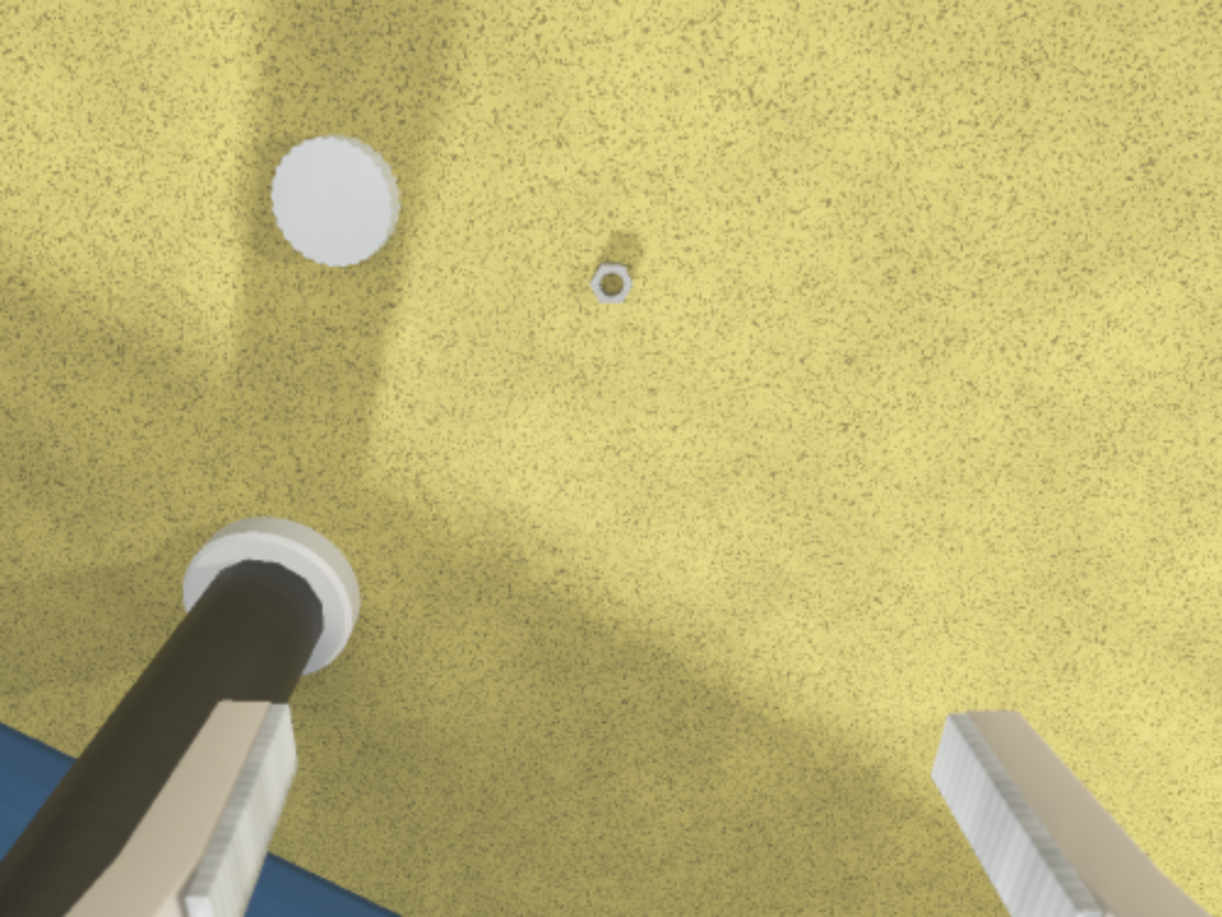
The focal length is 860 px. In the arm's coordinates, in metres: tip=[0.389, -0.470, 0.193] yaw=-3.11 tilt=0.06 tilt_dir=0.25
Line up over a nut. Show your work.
Nut: at (617, 294)
Going straight down, the gripper lands at: (602, 276)
Offset right in the picture ≈ 0.007 m
Offset up in the picture ≈ -0.007 m
Picture right, in the arm's axes = (cos(yaw), sin(yaw)) = (cos(-3.11), sin(-3.11)) = (-1.000, -0.032)
Picture up, in the arm's axes = (-sin(yaw), cos(yaw)) = (0.032, -1.000)
Move = offset right * picture right + offset up * picture up = 0.007 * (-1.000, -0.032) + (-0.007) * (0.032, -1.000) = (-0.007, 0.007) m
Goal = tip + move = (0.389, -0.470) + (-0.007, 0.007) = (0.382, -0.463) m
Distance to move = sqrt((-0.007)^2 + 0.007^2) = 0.010 m
Lined up to begin with (within 0.02 m)? 0.010 < 0.02, so yes
